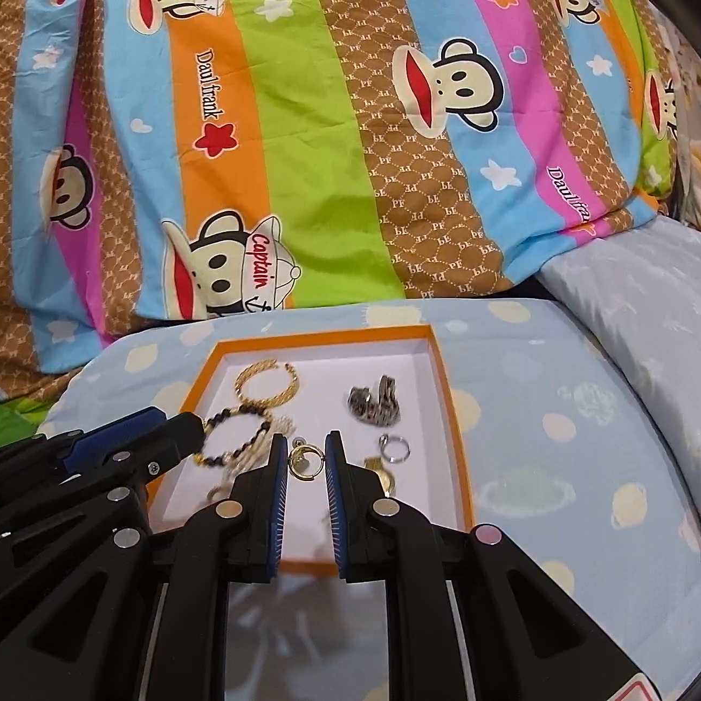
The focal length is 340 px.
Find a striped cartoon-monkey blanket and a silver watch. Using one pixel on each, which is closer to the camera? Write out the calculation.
Striped cartoon-monkey blanket: at (304, 162), depth ~ 42.4 cm
Silver watch: at (372, 405), depth ~ 24.7 cm
Compare the depths: 24.7 < 42.4
Closer to the camera: silver watch
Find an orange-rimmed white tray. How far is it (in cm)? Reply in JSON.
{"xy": [449, 423], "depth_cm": 21.1}
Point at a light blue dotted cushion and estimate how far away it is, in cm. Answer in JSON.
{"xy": [574, 459], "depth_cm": 17.6}
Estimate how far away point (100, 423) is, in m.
0.314
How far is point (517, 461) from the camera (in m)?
0.192
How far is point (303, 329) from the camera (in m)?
0.374
